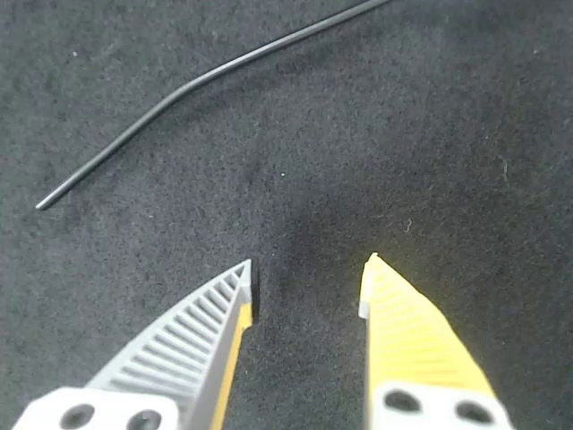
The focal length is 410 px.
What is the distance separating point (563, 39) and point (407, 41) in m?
0.048

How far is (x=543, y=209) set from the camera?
5.31 inches

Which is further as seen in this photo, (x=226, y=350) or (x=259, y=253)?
(x=259, y=253)

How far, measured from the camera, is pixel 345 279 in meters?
0.140

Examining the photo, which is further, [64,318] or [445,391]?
[64,318]

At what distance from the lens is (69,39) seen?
0.415 feet

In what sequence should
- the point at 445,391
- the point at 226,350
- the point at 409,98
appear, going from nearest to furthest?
the point at 445,391 < the point at 226,350 < the point at 409,98

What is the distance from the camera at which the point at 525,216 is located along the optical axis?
0.444 ft

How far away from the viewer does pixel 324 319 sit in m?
0.144

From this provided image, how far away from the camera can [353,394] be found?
14.9 centimetres

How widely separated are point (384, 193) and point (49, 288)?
0.120 meters

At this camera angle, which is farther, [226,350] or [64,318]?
[64,318]

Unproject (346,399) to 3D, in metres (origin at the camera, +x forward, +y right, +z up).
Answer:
(0.150, 0.025, -0.069)

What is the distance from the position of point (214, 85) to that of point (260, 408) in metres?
0.116

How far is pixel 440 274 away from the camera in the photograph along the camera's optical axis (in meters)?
0.140

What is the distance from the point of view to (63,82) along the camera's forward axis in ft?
0.424

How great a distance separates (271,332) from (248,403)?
0.029 metres

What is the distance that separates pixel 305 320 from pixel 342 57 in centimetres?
8.8

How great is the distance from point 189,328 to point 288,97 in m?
0.075

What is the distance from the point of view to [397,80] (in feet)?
0.417

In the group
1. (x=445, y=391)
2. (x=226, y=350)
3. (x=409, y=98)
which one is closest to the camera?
(x=445, y=391)

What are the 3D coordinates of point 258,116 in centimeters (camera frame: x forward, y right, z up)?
(13.0, -0.6, 3.0)

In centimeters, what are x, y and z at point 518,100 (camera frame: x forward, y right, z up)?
(12.8, 7.6, 3.4)
